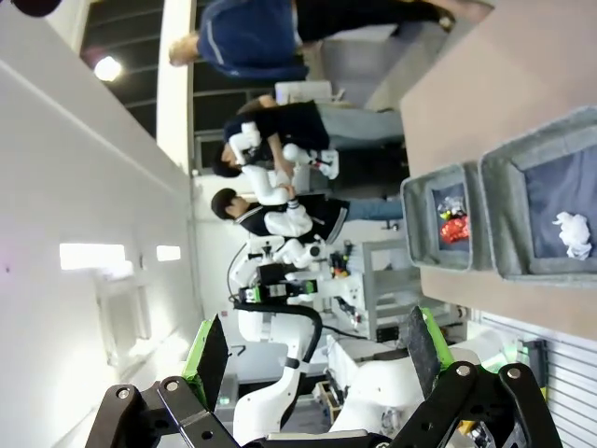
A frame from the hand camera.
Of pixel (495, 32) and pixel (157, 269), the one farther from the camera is pixel (157, 269).
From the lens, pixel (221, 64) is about 204 cm away.
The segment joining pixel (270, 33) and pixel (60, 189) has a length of 174 cm.
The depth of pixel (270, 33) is 190 cm.
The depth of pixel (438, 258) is 85 cm.
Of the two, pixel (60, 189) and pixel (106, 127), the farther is pixel (106, 127).
